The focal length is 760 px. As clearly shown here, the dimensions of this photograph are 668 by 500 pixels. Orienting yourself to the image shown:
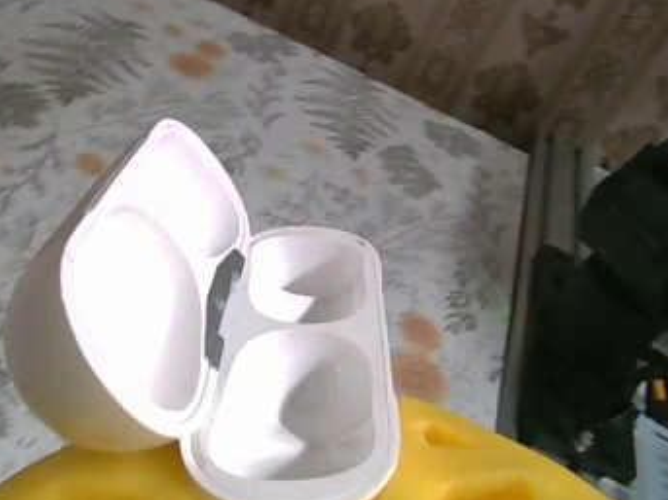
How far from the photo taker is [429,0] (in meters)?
0.742

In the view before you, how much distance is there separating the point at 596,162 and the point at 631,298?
332 mm

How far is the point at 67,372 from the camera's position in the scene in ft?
0.208

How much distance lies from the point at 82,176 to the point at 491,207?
0.335 metres

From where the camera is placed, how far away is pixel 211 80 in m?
0.624

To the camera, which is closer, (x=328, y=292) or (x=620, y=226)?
(x=328, y=292)

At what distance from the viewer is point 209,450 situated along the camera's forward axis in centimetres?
7.3

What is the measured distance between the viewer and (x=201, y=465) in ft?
0.231

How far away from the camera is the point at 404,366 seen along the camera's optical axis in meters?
0.468

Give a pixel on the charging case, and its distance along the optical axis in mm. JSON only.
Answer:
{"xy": [293, 384], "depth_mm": 86}

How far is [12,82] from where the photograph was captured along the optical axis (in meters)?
0.519

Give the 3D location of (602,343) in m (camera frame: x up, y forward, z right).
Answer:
(-0.057, 0.499, 0.167)

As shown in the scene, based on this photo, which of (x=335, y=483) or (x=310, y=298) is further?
(x=310, y=298)

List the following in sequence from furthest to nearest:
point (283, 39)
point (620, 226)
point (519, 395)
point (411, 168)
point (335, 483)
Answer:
point (283, 39) > point (411, 168) > point (519, 395) > point (620, 226) > point (335, 483)

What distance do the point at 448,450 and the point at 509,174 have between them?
64.0cm

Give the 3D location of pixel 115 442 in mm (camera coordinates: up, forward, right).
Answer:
(-17, 68, -19)

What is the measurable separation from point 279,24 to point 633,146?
0.383 metres

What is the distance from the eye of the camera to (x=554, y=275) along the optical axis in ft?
1.905
